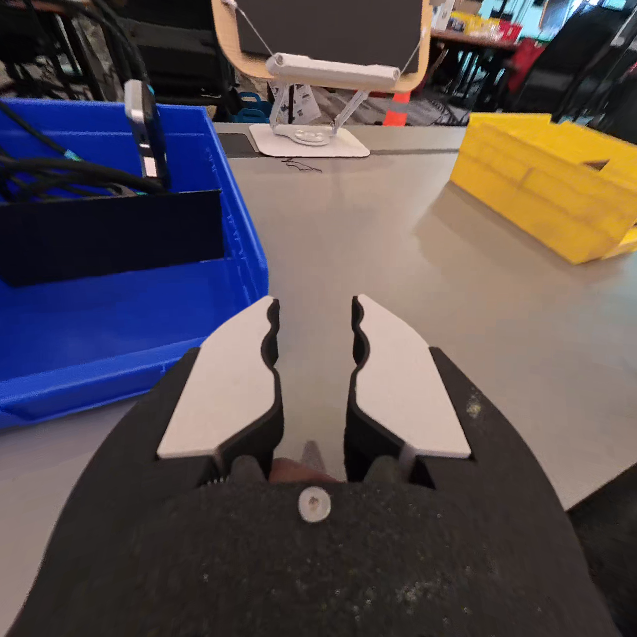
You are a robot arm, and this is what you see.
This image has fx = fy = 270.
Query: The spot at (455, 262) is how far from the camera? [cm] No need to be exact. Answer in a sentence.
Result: In camera coordinates, the spot at (455, 262) has a depth of 35 cm.
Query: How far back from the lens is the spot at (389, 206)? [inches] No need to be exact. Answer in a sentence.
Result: The camera is separated from the spot at (389, 206) by 17 in.
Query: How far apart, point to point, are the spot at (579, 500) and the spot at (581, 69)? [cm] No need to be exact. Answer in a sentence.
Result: The real-world distance between the spot at (579, 500) and the spot at (581, 69) is approximately 341 cm.
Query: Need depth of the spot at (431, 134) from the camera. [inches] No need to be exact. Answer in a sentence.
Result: The spot at (431, 134) is at a depth of 28 in.
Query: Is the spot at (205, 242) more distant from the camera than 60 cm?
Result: No.
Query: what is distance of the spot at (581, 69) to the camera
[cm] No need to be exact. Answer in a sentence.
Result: Measured from the camera, the spot at (581, 69) is 210 cm away.
